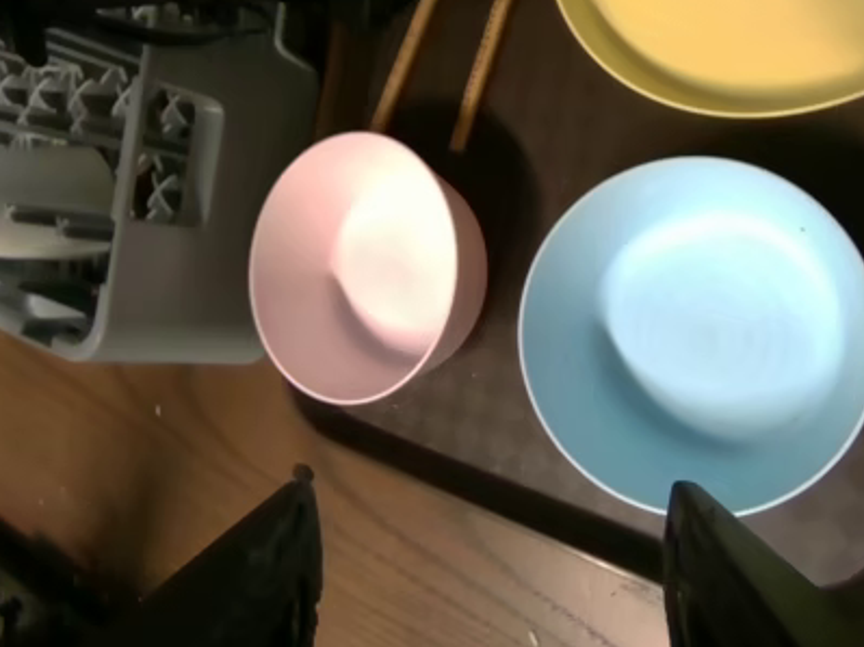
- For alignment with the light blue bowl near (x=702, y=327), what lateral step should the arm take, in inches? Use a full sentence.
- Lining my fingers up with the light blue bowl near (x=702, y=327) takes a sideways move of 3.3 in to the right.
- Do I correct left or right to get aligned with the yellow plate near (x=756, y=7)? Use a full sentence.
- To bring the tool in line with the yellow plate near (x=756, y=7), nudge it right.
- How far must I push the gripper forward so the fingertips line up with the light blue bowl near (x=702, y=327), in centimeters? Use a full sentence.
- Counting only the direction the gripper points, the light blue bowl near (x=702, y=327) is ahead of the jaw tips by 16.9 cm.
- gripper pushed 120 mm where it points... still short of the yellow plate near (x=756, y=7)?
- yep
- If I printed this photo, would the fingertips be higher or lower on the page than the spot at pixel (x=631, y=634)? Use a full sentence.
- In the photo, the fingertips appear higher than the spot at pixel (x=631, y=634).
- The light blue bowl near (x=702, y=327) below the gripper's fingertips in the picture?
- Nope.
